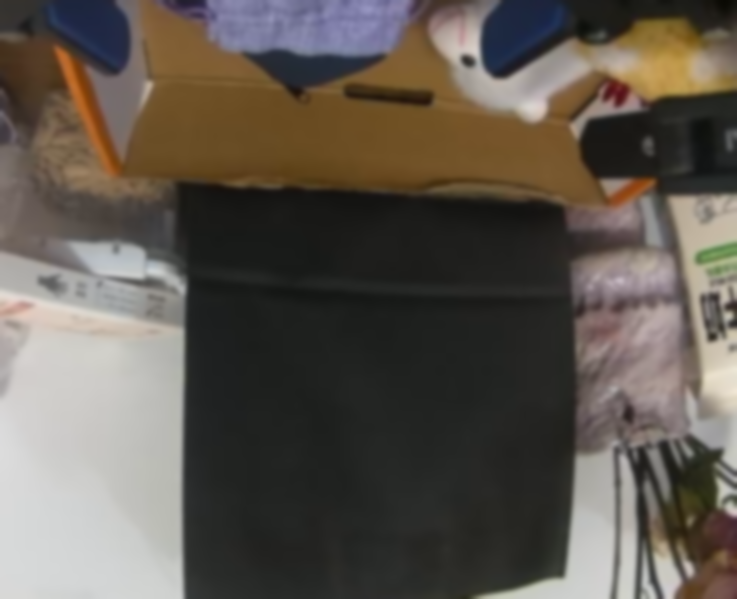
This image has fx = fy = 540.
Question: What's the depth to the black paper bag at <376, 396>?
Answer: roughly 0.301 m

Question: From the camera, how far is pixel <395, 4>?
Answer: roughly 0.205 m

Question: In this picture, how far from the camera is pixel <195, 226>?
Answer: roughly 0.282 m

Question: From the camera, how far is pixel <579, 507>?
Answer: roughly 0.454 m

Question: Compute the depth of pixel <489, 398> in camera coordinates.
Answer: roughly 0.325 m

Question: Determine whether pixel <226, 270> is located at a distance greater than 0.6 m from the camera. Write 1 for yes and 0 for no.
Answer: 0

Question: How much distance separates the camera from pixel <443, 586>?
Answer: roughly 0.295 m

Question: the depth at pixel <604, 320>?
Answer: roughly 0.362 m

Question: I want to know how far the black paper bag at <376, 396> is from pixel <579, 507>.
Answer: roughly 0.285 m

